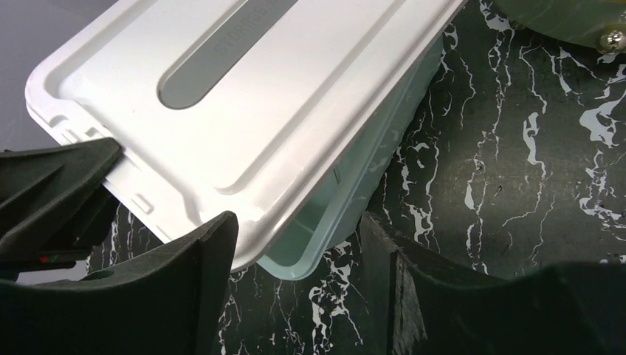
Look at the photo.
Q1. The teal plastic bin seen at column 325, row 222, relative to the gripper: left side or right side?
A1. Right

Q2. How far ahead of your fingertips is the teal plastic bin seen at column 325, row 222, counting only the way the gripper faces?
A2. 0.061 m

